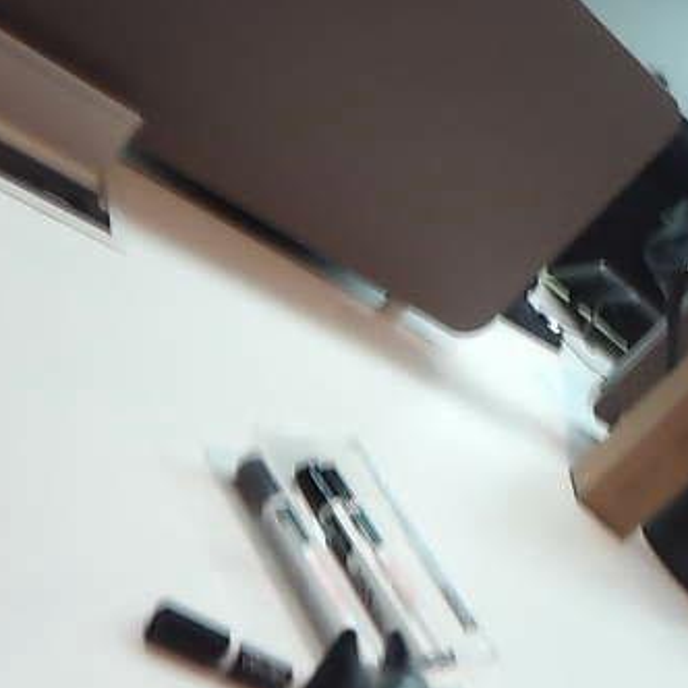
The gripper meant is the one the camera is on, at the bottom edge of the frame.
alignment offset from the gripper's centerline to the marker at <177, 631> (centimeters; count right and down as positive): (-10.4, 21.9)
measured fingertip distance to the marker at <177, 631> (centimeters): 31.3
